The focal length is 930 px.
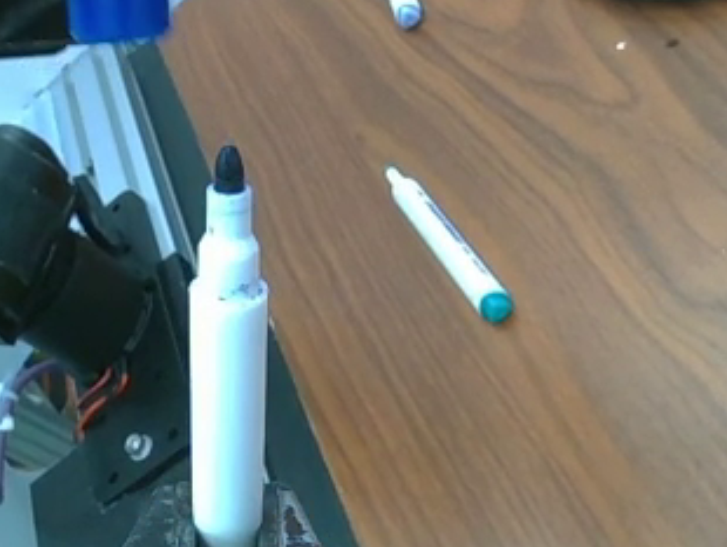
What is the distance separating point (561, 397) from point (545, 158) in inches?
4.42

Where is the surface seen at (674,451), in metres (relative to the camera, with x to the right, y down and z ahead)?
(0.101, 0.059, 0.311)

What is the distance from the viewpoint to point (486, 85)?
449 millimetres

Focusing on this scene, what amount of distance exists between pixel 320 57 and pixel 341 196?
0.107 metres

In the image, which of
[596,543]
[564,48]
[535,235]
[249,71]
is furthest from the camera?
[249,71]

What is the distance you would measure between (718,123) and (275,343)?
0.671ft

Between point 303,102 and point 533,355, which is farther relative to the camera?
point 303,102

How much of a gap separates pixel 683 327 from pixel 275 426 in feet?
0.574

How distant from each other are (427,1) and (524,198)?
154 millimetres

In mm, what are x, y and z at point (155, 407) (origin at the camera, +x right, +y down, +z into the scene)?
(-101, 65, 440)

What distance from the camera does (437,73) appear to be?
18.58 inches

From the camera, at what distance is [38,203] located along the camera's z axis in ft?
1.317

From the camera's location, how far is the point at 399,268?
42.0 centimetres

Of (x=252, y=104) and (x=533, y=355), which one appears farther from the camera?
(x=252, y=104)

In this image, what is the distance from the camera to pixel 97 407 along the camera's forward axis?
1.508ft

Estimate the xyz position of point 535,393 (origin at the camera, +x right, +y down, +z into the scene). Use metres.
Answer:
(0.063, 0.045, 0.350)

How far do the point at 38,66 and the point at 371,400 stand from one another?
1.468ft

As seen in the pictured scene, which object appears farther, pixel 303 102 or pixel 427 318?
pixel 303 102

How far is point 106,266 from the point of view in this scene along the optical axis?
17.80 inches

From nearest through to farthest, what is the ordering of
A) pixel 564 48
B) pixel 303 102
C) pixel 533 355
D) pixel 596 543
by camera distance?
pixel 596 543 → pixel 533 355 → pixel 564 48 → pixel 303 102

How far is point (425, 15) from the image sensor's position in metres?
0.501

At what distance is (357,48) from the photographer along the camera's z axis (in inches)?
20.43

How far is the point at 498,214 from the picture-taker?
404mm
